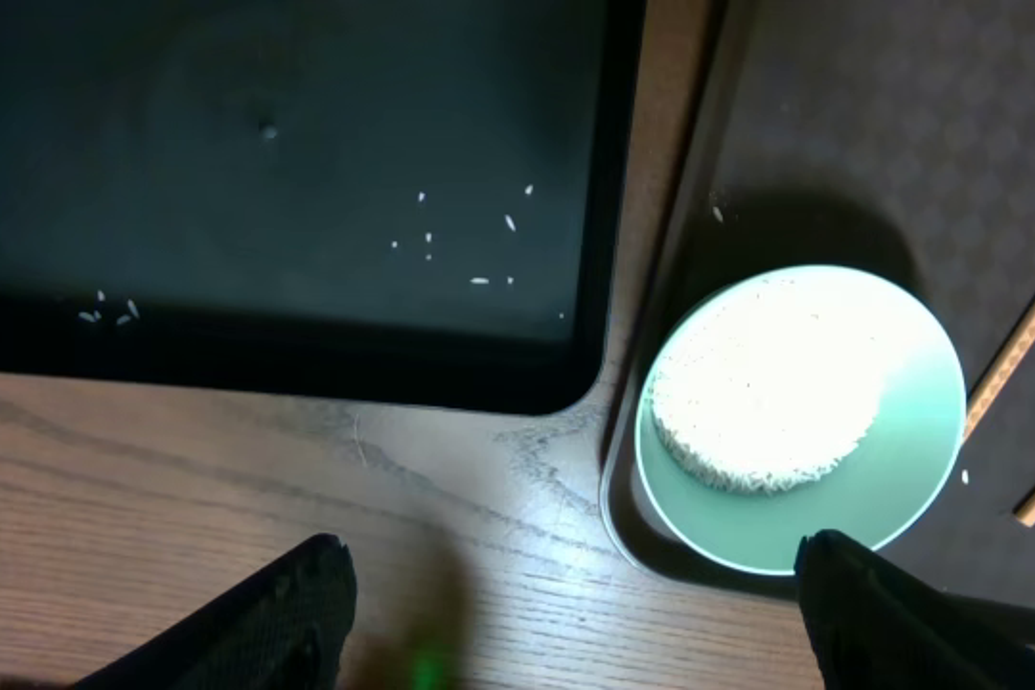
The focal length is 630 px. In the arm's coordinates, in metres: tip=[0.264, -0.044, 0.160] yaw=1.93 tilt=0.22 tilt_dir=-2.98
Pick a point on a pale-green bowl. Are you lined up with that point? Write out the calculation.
Pale-green bowl: at (802, 416)
Spot straight below the gripper: (550, 329)
Error right in the picture ~ 0.104 m
Error up in the picture ~ -0.035 m
Picture right, in the arm's axes = (cos(yaw), sin(yaw)) = (cos(1.93), sin(1.93)) = (-0.352, 0.936)
Picture up, in the arm's axes = (-sin(yaw), cos(yaw)) = (-0.936, -0.352)
Move = error right * picture right + error up * picture up = 0.104 * (-0.352, 0.936) + (-0.035) * (-0.936, -0.352) = (-0.004, 0.110) m
New position = tip + move = (0.264, -0.044) + (-0.004, 0.110) = (0.260, 0.066) m
Length of the move = sqrt((-0.004)**2 + 0.110**2) = 0.110 m
Lined up (within 0.02 m)? 0.110 >= 0.02, so no
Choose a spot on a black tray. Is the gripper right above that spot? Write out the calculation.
Black tray: at (278, 173)
Spot straight below the gripper: (550, 329)
Error right in the picture ~ -0.105 m
Error up in the picture ~ 0.062 m
Picture right, in the arm's axes = (cos(yaw), sin(yaw)) = (cos(1.93), sin(1.93)) = (-0.352, 0.936)
Picture up, in the arm's axes = (-sin(yaw), cos(yaw)) = (-0.936, -0.352)
Move = error right * picture right + error up * picture up = -0.105 * (-0.352, 0.936) + 0.062 * (-0.936, -0.352) = (-0.021, -0.120) m
New position = tip + move = (0.264, -0.044) + (-0.021, -0.120) = (0.243, -0.164) m
Length of the move = sqrt((-0.021)**2 + (-0.120)**2) = 0.122 m
Lined up (within 0.02 m)? 0.122 >= 0.02, so no
